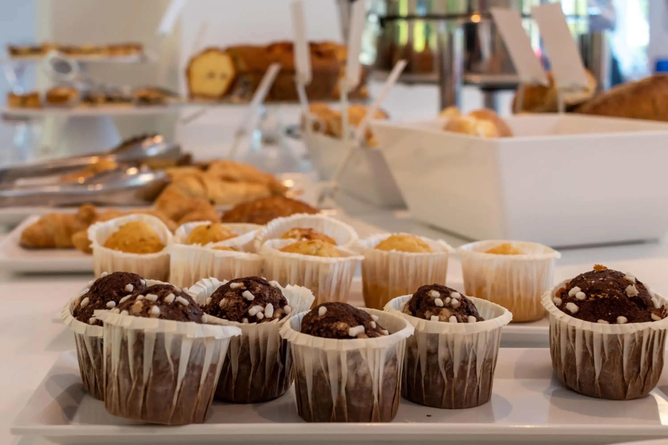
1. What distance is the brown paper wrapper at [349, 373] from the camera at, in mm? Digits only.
676
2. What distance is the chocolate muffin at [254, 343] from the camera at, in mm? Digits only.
712
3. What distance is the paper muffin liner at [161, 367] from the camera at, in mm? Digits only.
664
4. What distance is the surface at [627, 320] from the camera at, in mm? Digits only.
711
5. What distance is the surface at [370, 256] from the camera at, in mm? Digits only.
863
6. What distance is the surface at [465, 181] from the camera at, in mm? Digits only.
1005
